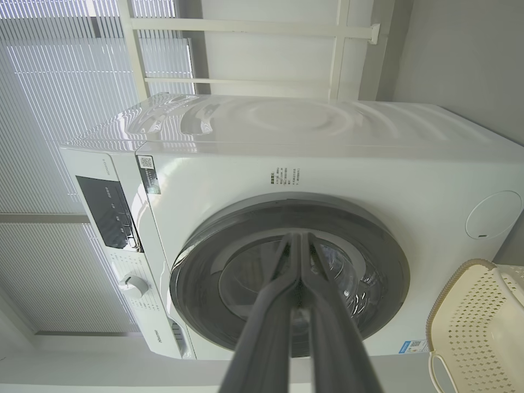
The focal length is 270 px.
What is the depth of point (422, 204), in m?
0.435
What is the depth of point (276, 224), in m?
0.414
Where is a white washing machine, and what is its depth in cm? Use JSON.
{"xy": [209, 172], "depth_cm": 40.8}
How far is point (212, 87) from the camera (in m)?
1.062
